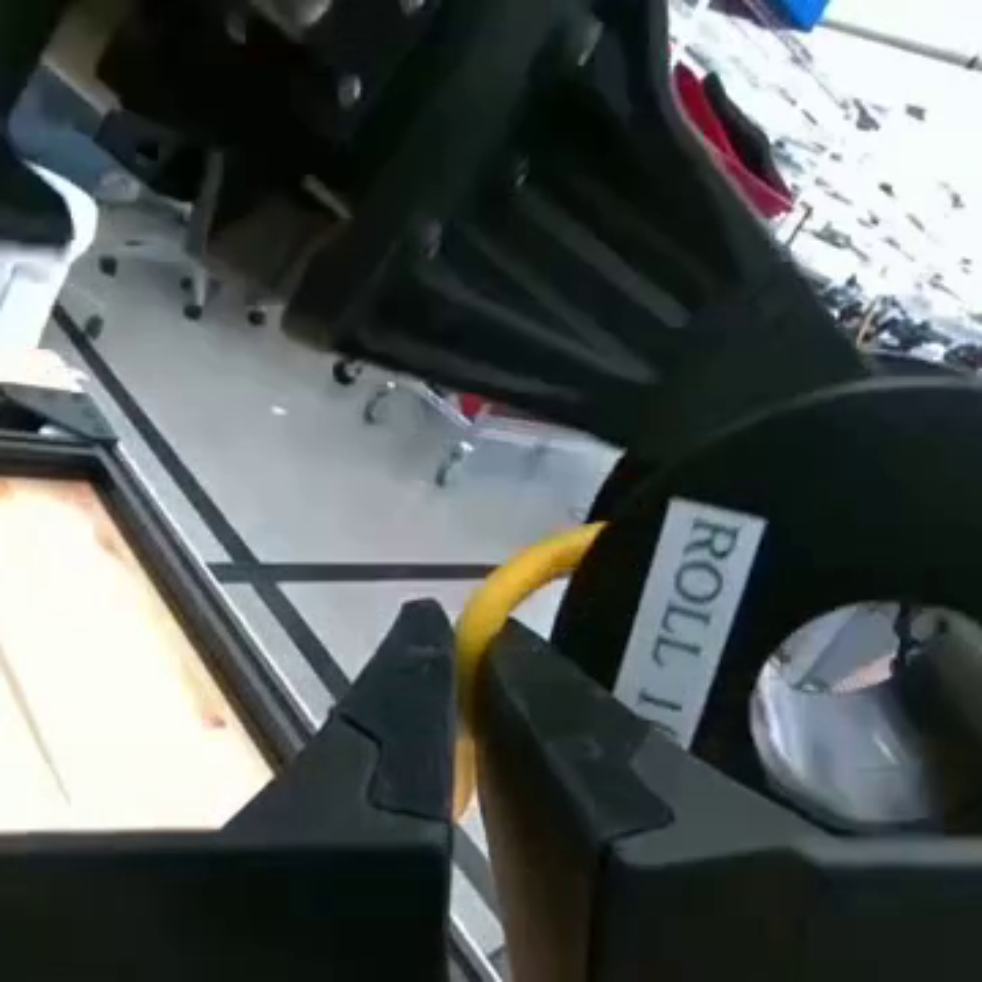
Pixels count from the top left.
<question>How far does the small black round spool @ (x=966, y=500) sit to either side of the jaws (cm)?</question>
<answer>right by 4.6</answer>
